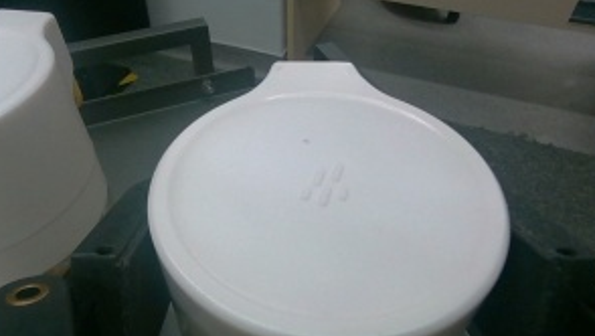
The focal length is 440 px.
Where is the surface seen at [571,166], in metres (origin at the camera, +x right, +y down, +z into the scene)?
(0.839, -0.003, 1.393)

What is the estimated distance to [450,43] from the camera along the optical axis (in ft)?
6.281

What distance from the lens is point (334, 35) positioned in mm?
1959

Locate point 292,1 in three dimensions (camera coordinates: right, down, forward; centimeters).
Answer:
(-2.1, -60.9, 161.3)

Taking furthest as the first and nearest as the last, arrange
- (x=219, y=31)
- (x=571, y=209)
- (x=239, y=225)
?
(x=219, y=31) → (x=571, y=209) → (x=239, y=225)

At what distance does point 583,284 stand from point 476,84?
1.779m

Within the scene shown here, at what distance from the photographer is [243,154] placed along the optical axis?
0.080 m

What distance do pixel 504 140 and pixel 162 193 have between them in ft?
5.147

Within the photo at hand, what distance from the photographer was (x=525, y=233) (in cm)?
7.8

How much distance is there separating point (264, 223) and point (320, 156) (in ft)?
0.061

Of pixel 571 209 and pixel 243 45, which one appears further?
pixel 243 45

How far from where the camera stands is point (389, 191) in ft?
0.247

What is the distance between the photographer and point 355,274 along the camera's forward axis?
63 mm

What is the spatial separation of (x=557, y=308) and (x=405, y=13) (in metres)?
2.208

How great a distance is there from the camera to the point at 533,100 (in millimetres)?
1638

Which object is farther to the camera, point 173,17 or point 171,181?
point 173,17

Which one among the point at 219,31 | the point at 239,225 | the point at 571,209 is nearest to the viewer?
the point at 239,225

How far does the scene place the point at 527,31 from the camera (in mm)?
1995

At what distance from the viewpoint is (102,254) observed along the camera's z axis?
69mm

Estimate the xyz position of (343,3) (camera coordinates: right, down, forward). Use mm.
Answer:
(219, -805, 2172)

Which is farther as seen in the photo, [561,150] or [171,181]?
[561,150]

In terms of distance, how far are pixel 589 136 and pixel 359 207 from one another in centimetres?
171.3

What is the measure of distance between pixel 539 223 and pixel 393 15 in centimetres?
217.1
